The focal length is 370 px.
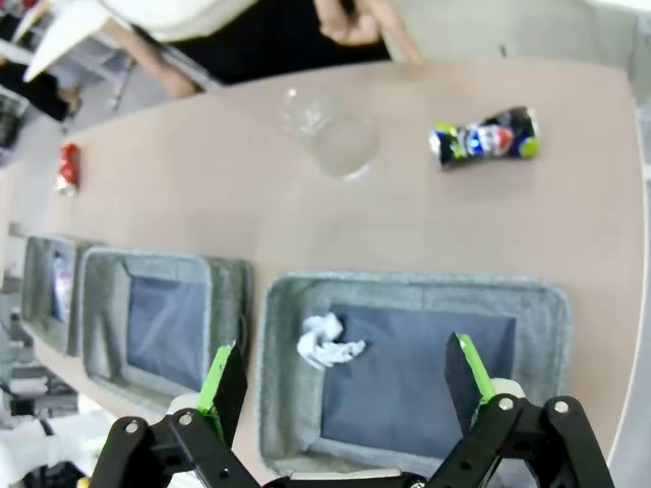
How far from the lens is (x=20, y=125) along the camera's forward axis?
345.2 cm

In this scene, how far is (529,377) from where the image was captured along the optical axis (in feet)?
1.04

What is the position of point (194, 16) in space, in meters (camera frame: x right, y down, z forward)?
(-0.195, -0.361, 0.463)

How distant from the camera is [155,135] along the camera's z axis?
61.7cm

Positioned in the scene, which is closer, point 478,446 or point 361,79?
point 478,446

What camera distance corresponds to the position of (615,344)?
0.29 meters

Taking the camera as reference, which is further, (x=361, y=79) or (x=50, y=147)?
(x=50, y=147)

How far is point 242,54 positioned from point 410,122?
1.078 feet

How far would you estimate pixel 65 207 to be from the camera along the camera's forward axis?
29.27 inches

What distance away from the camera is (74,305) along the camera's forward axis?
0.56 meters

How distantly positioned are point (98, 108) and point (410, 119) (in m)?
2.96

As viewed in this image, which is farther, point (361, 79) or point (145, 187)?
point (145, 187)

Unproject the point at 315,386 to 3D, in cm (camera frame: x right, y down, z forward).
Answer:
(-0.8, 15.2, 40.9)

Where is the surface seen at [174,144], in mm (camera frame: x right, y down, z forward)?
(-254, -187, 586)

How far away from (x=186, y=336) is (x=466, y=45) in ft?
4.83

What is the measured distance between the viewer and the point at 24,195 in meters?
2.92

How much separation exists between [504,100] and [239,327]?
0.42 metres

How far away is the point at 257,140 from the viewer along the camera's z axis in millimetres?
508

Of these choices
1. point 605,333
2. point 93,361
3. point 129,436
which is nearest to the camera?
point 129,436

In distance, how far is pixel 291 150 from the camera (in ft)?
1.58

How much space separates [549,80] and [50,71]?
4.02 m

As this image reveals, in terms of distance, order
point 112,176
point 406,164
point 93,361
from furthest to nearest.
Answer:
point 112,176, point 93,361, point 406,164

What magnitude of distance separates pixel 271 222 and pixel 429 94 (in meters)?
0.26
